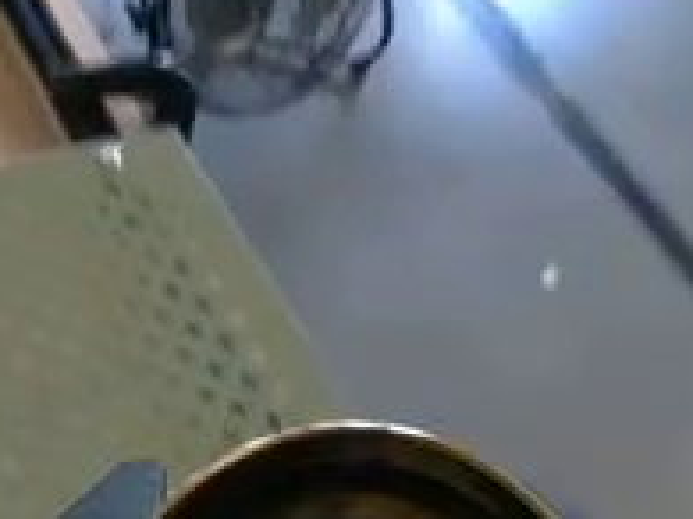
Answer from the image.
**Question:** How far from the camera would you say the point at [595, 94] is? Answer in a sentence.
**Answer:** From the look of it, the point at [595, 94] is 2.25m from the camera.

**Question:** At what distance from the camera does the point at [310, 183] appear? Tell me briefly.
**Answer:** The point at [310, 183] sits 1.88m from the camera.

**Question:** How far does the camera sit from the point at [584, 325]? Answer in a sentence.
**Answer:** Along the camera's viewing axis, the point at [584, 325] is 1.84m out.

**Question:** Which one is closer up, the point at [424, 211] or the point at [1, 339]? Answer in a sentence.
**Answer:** Of the point at [424, 211] and the point at [1, 339], the camera is closer to the point at [1, 339].

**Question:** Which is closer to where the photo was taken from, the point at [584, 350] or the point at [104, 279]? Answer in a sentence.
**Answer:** Comparing the point at [584, 350] and the point at [104, 279], the smaller distance from the camera belongs to the point at [104, 279].

